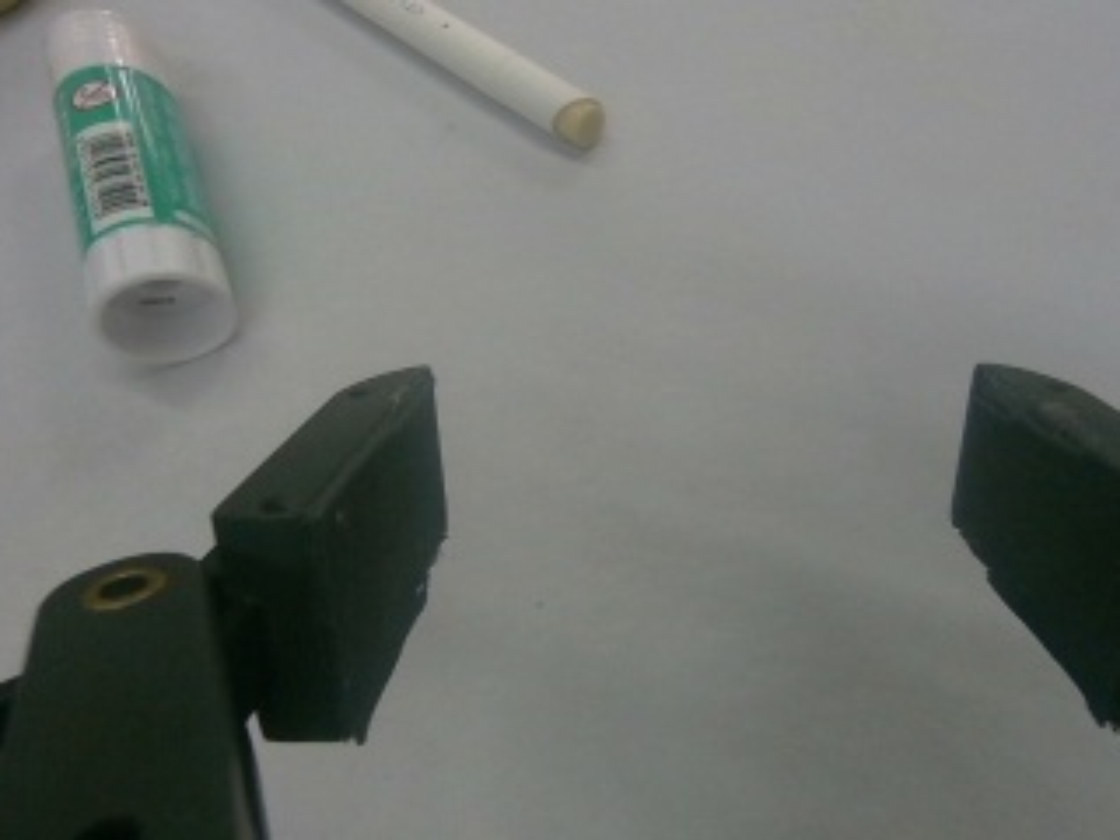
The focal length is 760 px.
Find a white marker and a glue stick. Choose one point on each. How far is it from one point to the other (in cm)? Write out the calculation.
White marker: at (547, 99), depth ≈ 18.2 cm
Glue stick: at (159, 299), depth ≈ 14.8 cm
Gap in the image plane ≈ 8.9 cm
Depth gap = 18.2 − 14.8 = 3.4 cm
Total distance = √(gap in the image plane² + depth gap²) = √(8.9² + 3.4²) = 9.5 cm
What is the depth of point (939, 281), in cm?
16.5
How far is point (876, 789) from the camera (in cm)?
11.6
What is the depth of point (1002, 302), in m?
0.161
